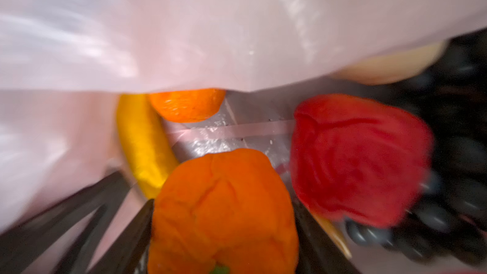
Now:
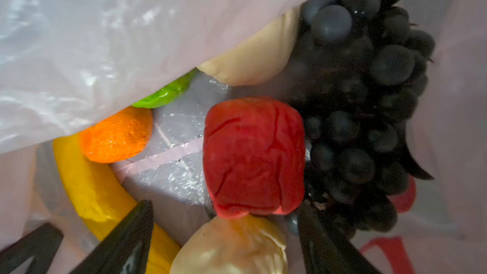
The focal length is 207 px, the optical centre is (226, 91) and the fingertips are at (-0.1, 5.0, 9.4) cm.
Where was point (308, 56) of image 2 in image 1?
[445, 72]
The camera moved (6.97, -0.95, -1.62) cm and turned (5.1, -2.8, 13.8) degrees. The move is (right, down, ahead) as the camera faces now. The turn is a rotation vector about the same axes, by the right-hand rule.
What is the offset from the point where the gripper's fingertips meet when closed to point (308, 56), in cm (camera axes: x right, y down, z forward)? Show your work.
Match in image 1: (445, 72)
Lens distortion: small
With the camera's turn undone = (445, 72) rotated by (-5.1, 2.8, -13.8) degrees = (454, 35)
Shift in x = 454 − 308 = 146 px
Pixels from centre = 454 − 226 = 228 px
Depth = (focal length × move right − pixels from centre × move ahead) / shift = (207 × 6.97 − 228 × (-1.62)) / 146 = (1442.79 − (-369.36)) / 146 = 1812.15 / 146 = 12.4 cm
Right of the camera = (x − centre x) × depth / focal length = (308 − 226) × 12.4 / 207 = 4.9 cm
Down from the camera = (y − centre y) × depth / focal length = (56 − 91) × 12.4 / 207 = -2.1 cm
From the fingertips = (right, down, depth) − fingertips = (4.9, -2.1, 12.4) − (-0.1, 5.0, 9.4) = (5.0, -7.1, 3.0) cm
Between the fingers? no
